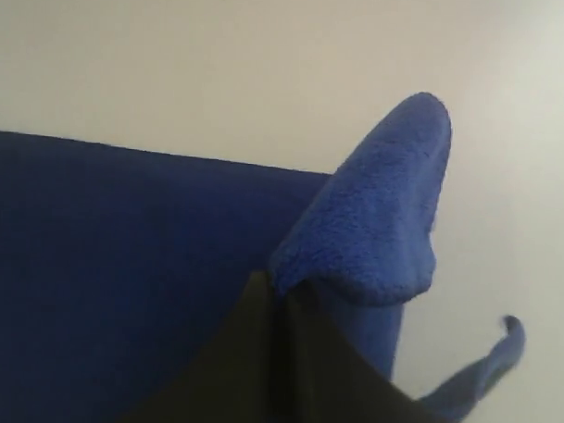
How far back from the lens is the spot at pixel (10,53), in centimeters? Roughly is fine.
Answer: Maybe 33 cm.
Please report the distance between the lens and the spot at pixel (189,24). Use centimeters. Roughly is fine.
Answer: About 34 cm from the camera.
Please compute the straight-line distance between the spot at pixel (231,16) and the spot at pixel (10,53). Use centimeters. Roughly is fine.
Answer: 16 cm
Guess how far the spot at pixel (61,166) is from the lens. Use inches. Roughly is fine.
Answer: Estimated at 12 in.
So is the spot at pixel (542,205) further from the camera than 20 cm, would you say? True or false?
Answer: true
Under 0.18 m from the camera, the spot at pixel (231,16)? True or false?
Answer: false
